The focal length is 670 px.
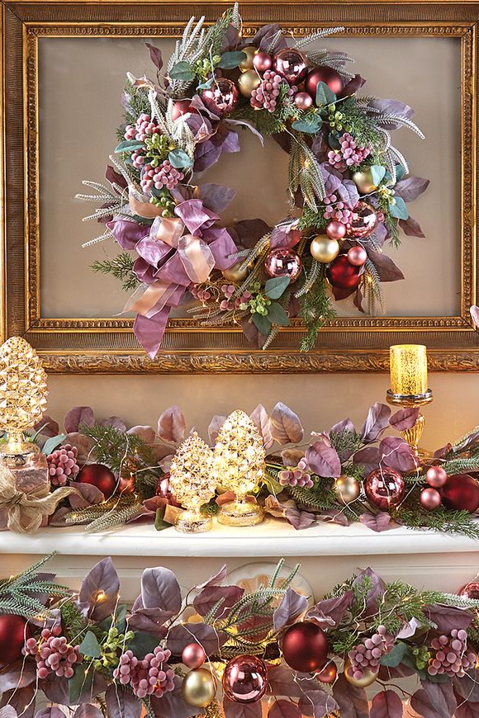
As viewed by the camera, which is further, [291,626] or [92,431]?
[92,431]

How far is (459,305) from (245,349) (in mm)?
420

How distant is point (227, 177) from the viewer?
4.07 feet

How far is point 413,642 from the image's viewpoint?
99 cm

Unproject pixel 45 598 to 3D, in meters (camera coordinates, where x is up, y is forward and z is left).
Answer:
(-0.35, 1.00, 0.28)

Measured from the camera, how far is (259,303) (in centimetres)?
116

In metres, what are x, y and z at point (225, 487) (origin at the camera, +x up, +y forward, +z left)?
(-0.20, 1.07, 0.02)

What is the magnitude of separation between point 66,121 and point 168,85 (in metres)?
0.22

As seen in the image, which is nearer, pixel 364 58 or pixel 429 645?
pixel 429 645

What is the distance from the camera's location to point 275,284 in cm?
114

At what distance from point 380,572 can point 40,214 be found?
2.87 ft

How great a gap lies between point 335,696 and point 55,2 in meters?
1.26

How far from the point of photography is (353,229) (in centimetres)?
114

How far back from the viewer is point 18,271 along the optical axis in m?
1.28

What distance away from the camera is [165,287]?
1167 mm

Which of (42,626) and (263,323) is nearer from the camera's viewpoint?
(42,626)

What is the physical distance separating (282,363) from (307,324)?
0.35 feet

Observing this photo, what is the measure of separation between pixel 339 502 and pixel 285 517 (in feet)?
0.30

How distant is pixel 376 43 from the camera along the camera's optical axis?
1221 millimetres

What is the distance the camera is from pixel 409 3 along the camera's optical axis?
1.20 meters

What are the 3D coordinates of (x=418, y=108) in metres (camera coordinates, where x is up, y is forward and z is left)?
(0.47, 1.23, -0.34)
